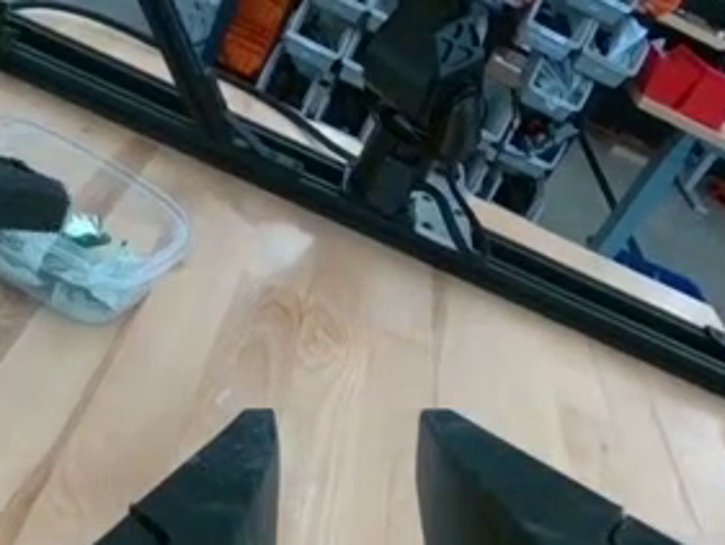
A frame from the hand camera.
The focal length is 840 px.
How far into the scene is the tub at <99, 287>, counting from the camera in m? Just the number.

0.425

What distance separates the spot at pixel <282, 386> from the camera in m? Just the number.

0.466

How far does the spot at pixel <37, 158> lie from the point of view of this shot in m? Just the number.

0.535

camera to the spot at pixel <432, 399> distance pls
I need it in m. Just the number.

0.523

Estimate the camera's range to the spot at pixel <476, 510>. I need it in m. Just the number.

0.085

